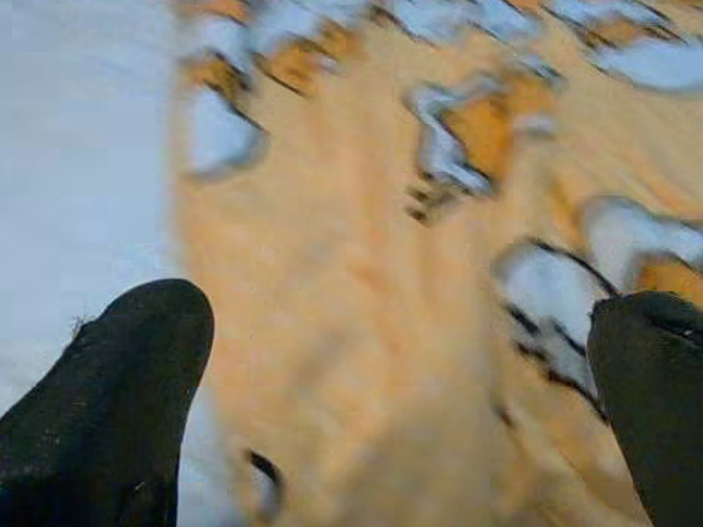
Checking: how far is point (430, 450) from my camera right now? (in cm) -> Close to 32.3 cm.
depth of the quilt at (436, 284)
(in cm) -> Depth: 35.8 cm.
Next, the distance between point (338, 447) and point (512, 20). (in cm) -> Straight line: 51.1 cm.
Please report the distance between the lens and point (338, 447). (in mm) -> It's roughly 314 mm from the lens.
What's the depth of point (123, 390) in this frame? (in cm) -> Roughly 6.8 cm.
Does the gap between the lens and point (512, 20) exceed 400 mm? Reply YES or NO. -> YES.
